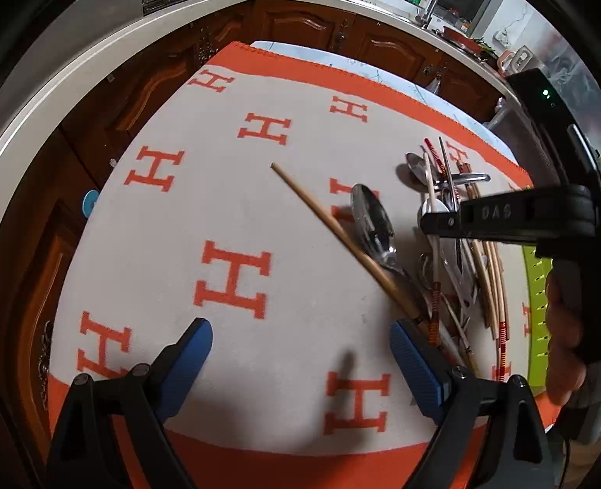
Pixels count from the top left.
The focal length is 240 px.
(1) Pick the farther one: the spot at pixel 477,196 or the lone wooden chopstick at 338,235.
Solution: the spot at pixel 477,196
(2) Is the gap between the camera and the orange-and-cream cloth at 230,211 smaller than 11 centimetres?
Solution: no
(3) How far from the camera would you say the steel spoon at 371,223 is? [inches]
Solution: about 6.4 inches
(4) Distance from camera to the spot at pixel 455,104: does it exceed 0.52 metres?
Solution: yes
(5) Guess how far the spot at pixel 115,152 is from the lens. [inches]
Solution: about 9.4 inches
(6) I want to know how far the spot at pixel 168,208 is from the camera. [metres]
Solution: about 0.157 metres
